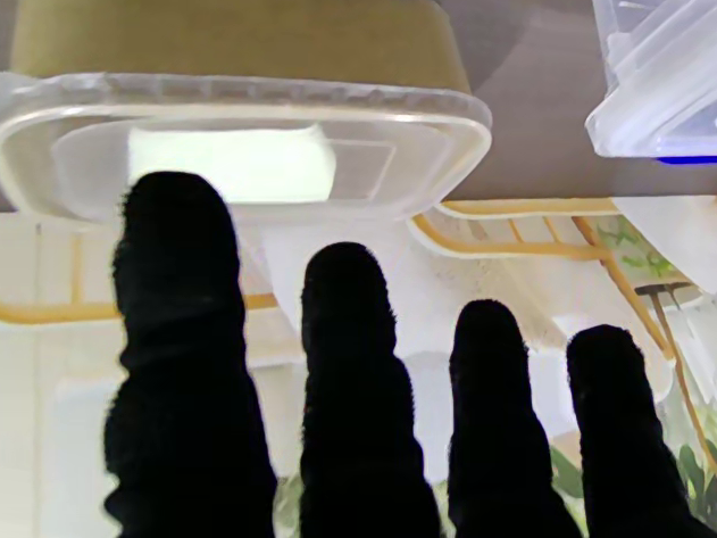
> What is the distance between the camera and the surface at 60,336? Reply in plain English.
I'd estimate 402 mm.
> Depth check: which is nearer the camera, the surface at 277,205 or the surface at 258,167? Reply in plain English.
That would be the surface at 258,167.
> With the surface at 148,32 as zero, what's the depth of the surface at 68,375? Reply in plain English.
Roughly 197 mm farther from the camera.
